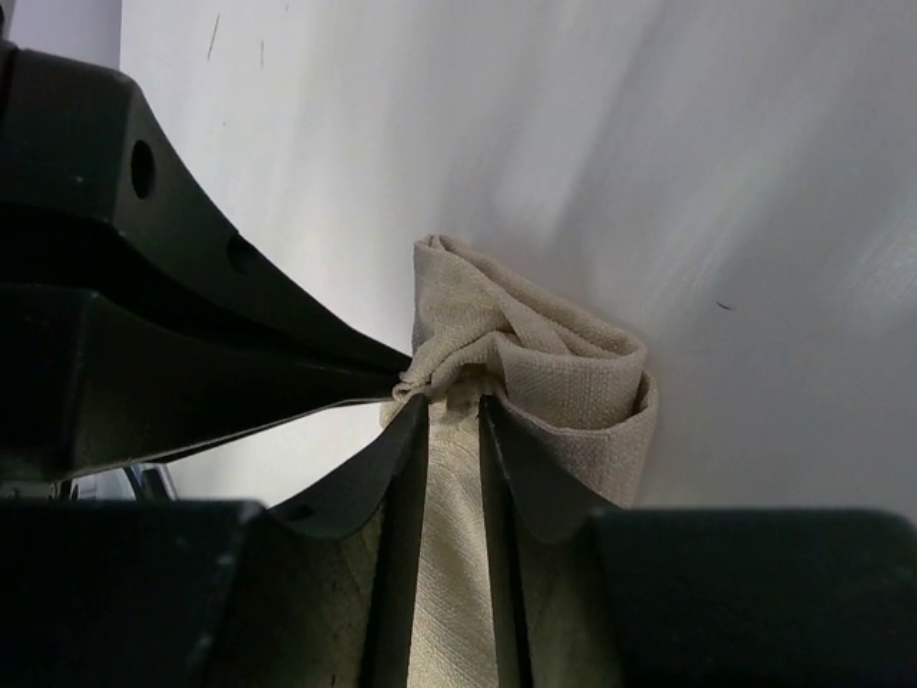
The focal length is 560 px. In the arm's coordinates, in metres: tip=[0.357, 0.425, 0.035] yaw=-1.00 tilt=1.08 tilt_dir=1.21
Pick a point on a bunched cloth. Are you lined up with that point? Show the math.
Bunched cloth: pixel (573, 380)
Where the gripper would land, going straight down: (458, 409)
Gap right in the image: about 0.041 m
Gap up in the image: about 0.013 m
Image right, in the arm's axes = (cos(yaw), sin(yaw)) = (cos(-1.00), sin(-1.00)) = (0.540, -0.841)
Image up, in the arm's axes = (-sin(yaw), cos(yaw)) = (0.841, 0.540)
Move = gap right * image right + gap up * image up = 0.041 * (0.540, -0.841) + 0.013 * (0.841, 0.540) = (0.033, -0.027) m
New position = tip + move = (0.357, 0.425) + (0.033, -0.027) = (0.390, 0.398) m
Length of the move = sqrt(0.033^2 + (-0.027)^2) = 0.043 m
Lined up (within 0.02 m)? 0.043 >= 0.02, so no
